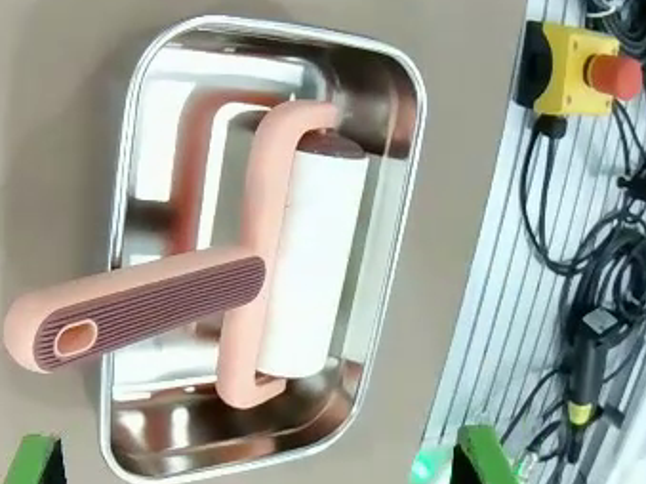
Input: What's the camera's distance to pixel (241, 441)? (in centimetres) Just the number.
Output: 29.7
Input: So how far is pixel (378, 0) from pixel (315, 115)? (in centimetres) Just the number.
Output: 8.4
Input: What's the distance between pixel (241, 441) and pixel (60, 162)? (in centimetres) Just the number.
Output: 14.3
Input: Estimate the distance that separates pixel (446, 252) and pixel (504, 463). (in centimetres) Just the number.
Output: 27.8
